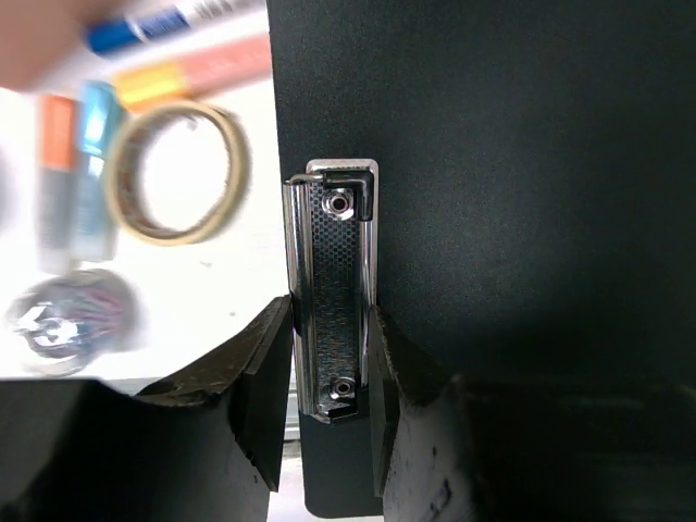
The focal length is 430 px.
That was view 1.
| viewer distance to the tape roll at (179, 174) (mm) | 288 |
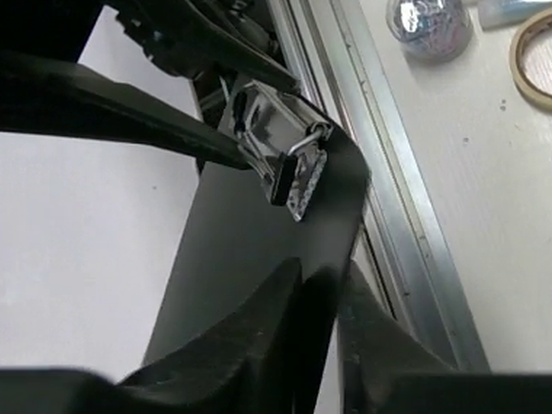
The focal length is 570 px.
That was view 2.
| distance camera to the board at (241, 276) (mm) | 191 |
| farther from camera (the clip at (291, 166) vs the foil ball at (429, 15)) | foil ball |
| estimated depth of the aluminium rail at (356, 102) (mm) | 516 |
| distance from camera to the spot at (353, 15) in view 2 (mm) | 524 |
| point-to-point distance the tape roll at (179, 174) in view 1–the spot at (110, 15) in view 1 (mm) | 105 |
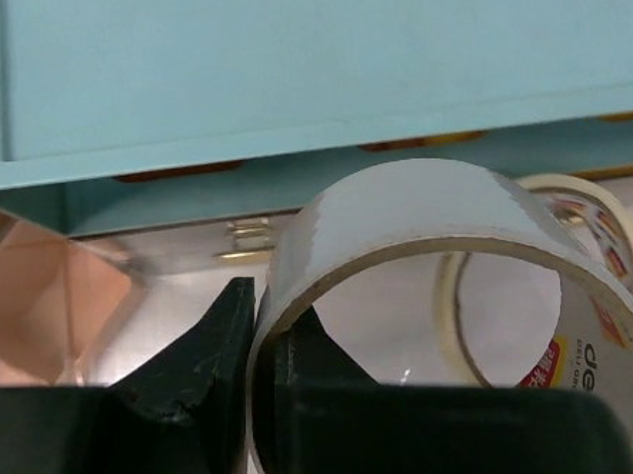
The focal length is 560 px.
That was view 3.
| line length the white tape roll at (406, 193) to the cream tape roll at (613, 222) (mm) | 150 |
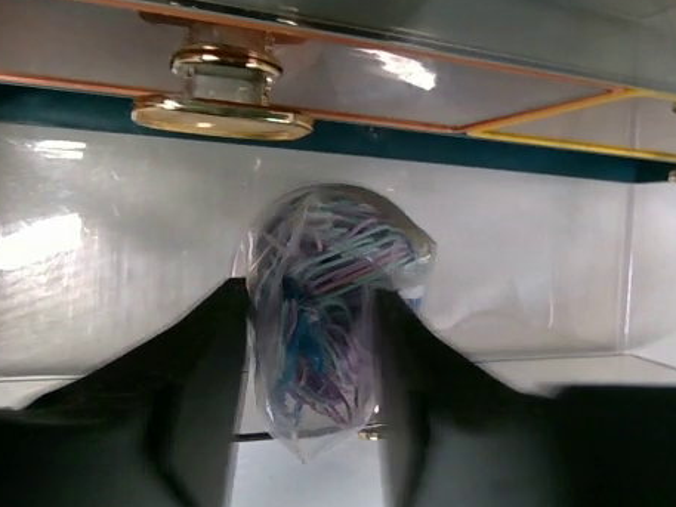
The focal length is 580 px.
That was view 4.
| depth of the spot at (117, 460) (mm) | 59 |
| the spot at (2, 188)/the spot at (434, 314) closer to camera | spot at (2, 188) |
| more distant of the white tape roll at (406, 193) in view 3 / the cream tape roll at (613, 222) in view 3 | cream tape roll |
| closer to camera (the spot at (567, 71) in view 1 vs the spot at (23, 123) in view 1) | spot at (567, 71) in view 1 |
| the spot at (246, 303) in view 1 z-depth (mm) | 305 |
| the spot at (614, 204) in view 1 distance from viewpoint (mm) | 140 |
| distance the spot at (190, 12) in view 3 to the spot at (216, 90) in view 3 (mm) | 30 |
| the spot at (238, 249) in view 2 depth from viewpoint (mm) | 201 |
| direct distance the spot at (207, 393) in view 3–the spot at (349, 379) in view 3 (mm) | 21 |
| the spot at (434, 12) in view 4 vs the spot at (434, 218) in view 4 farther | spot at (434, 218) in view 4 |
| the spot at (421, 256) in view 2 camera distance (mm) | 471 |
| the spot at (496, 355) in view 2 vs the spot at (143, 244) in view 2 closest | spot at (496, 355) in view 2 |
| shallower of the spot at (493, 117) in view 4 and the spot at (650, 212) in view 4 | spot at (493, 117) in view 4 |
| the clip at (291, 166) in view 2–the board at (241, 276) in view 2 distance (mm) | 46 |
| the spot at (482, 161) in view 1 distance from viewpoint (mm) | 132 |
